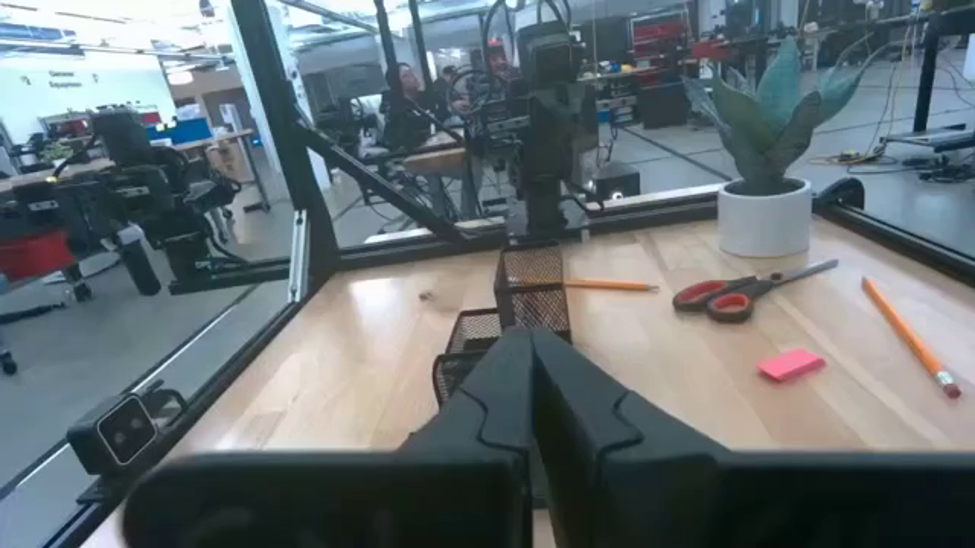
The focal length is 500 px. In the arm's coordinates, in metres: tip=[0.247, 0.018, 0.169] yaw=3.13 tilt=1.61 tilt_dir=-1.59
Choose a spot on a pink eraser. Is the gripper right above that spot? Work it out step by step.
Pink eraser: at (797, 363)
Spot straight below the gripper: below the picture
Error right in the picture ≈ 0.200 m
Error up in the picture ≈ 0.237 m
Picture right, in the arm's axes = (cos(yaw), sin(yaw)) = (cos(3.13), sin(3.13)) = (-1.000, 0.012)
Picture up, in the arm's axes = (-sin(yaw), cos(yaw)) = (-0.012, -1.000)
Move = error right × picture right + error up × picture up = 0.200 × (-1.000, 0.012) + 0.237 × (-0.012, -1.000) = (-0.203, -0.235) m
Goal = tip + move = (0.247, 0.018) + (-0.203, -0.235) = (0.044, -0.217) m
Distance to move = √((-0.203)² + (-0.235)²) = 0.311 m
Lined up (within 0.02 m)? 0.311 ≥ 0.02, so no
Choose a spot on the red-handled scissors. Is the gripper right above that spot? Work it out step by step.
Red-handled scissors: at (722, 297)
Spot straight below the gripper: below the picture
Error right in the picture ≈ 0.197 m
Error up in the picture ≈ 0.356 m
Picture right, in the arm's axes = (cos(yaw), sin(yaw)) = (cos(3.13), sin(3.13)) = (-1.000, 0.012)
Picture up, in the arm's axes = (-sin(yaw), cos(yaw)) = (-0.012, -1.000)
Move = error right × picture right + error up × picture up = 0.197 × (-1.000, 0.012) + 0.356 × (-0.012, -1.000) = (-0.201, -0.354) m
Goal = tip + move = (0.247, 0.018) + (-0.201, -0.354) = (0.046, -0.336) m
Distance to move = √((-0.201)² + (-0.354)²) = 0.407 m
Lined up (within 0.02 m)? 0.407 ≥ 0.02, so no
